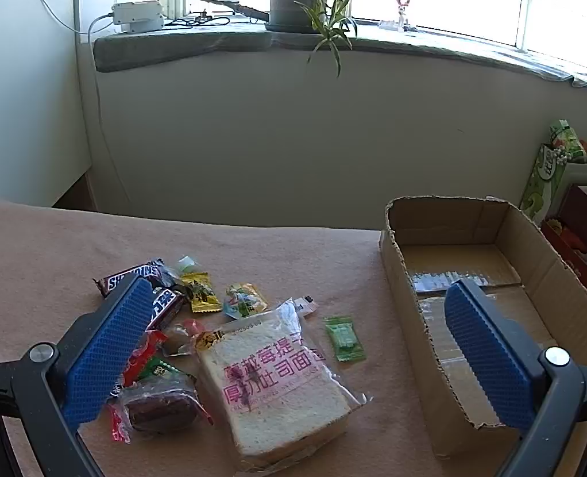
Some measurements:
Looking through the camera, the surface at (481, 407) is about 236 mm away.
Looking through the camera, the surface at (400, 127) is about 747 mm away.
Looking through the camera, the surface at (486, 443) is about 197 mm away.
